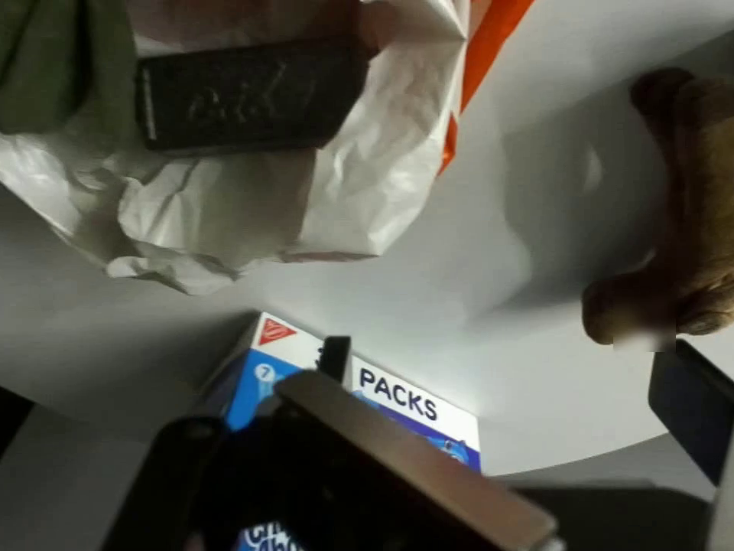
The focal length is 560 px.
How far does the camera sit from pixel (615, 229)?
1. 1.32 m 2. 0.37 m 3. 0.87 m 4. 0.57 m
2
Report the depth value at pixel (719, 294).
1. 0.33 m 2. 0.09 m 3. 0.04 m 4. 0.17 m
1
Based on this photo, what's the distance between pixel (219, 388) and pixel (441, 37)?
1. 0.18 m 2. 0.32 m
2
